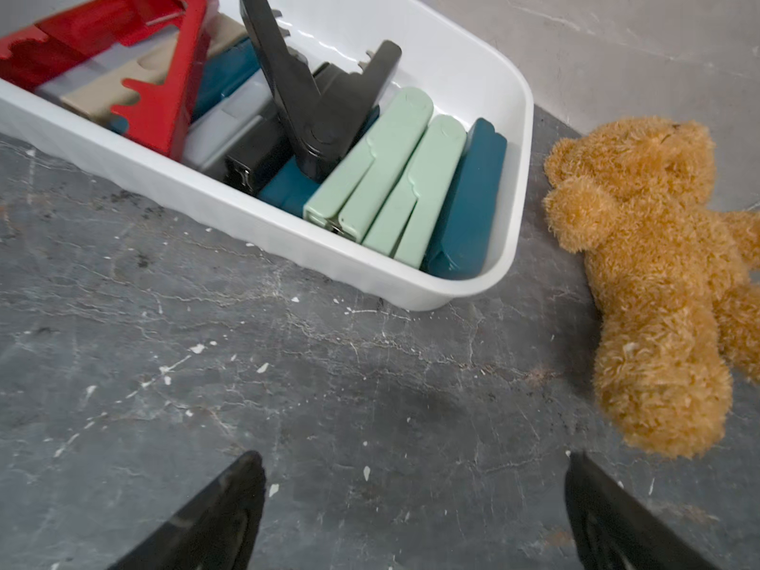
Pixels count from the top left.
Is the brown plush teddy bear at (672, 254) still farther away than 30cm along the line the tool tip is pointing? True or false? False.
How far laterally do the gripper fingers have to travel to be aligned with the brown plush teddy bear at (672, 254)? 19.5cm right.
